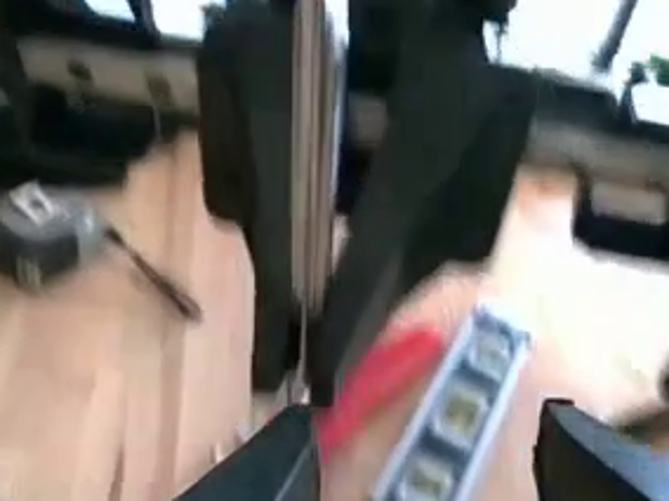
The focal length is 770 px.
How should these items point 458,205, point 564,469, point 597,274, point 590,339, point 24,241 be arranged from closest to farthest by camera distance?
point 564,469 → point 458,205 → point 24,241 → point 590,339 → point 597,274

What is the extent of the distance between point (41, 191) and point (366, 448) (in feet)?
0.81

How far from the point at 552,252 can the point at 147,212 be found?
0.30 m

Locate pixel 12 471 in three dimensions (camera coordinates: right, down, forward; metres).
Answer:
(-0.142, 0.098, 0.336)

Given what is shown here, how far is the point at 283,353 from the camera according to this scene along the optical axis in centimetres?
12.8

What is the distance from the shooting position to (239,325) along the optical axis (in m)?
0.45

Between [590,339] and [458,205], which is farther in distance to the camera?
[590,339]

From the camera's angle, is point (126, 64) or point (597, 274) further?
point (597, 274)

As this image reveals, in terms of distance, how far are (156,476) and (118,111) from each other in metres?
0.20

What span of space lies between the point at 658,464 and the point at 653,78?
0.12 m

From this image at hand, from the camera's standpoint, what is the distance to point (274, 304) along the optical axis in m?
0.13

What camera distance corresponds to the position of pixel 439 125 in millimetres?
156

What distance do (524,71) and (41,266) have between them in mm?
342

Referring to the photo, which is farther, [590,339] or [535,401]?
[590,339]

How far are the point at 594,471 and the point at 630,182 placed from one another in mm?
120

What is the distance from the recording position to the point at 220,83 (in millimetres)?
168

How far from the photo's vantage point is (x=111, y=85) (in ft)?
0.63

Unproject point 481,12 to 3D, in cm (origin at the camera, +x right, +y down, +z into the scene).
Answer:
(3.4, -5.5, 18.0)

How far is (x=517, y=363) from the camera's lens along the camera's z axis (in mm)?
445

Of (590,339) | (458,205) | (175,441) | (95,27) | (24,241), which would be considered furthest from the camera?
(590,339)

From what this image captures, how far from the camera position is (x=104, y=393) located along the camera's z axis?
1.257 ft

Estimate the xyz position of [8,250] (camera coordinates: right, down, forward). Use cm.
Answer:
(-18.0, 0.1, 42.8)

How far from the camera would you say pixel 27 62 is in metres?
0.19
